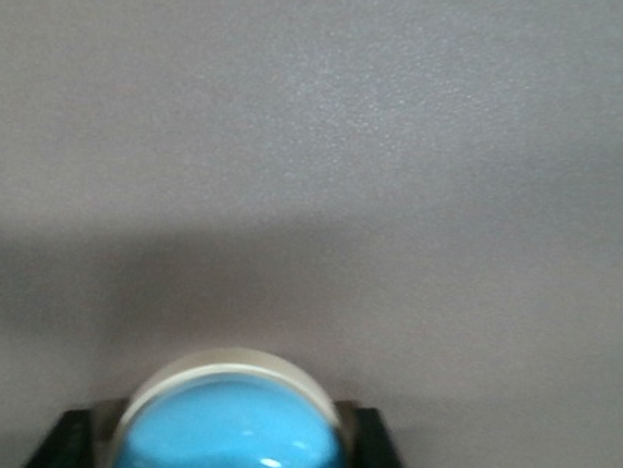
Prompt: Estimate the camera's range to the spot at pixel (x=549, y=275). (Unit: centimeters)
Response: 16.2 centimeters

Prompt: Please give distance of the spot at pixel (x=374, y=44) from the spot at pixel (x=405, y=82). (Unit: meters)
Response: 0.013 meters

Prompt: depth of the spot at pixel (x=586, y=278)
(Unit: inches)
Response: 6.4 inches

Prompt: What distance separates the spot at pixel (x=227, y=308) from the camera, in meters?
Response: 0.153 meters

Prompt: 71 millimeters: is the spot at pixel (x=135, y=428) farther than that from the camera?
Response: yes

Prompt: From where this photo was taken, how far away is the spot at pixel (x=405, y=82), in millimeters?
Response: 153 millimeters

